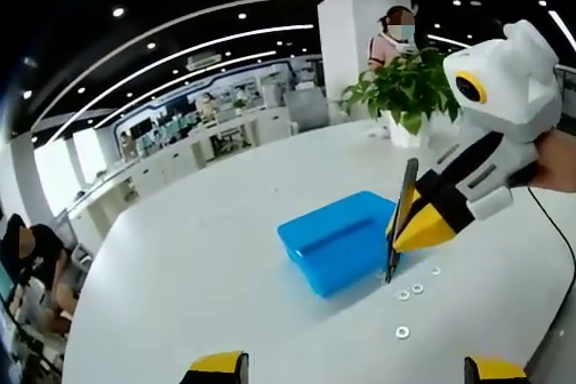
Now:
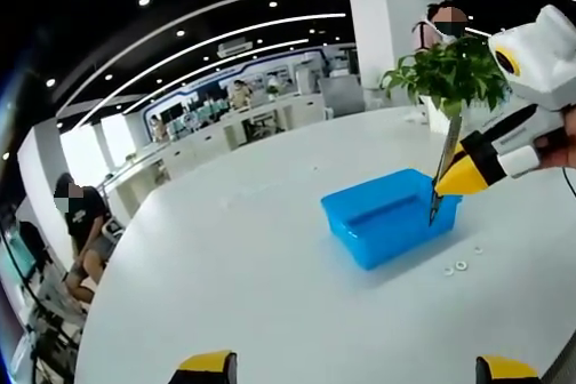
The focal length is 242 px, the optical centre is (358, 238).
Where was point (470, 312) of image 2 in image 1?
[427, 335]
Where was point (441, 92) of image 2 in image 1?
[401, 105]
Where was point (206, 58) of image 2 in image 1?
[175, 72]
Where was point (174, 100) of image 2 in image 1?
[143, 114]
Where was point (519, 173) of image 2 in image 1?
moved
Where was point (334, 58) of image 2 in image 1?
[301, 70]
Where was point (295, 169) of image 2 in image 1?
[256, 192]
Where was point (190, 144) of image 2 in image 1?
[158, 161]
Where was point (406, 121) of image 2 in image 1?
[368, 136]
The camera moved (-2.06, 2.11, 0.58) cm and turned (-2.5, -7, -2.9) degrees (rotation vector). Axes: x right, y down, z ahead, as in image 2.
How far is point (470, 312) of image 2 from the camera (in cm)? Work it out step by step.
Match in image 1: (427, 335)
Lens distortion: too large to triangulate
Estimated depth ≈ 23.1 cm
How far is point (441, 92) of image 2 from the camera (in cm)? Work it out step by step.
Match in image 1: (401, 105)
Lens distortion: too large to triangulate
Estimated depth ≈ 57.7 cm
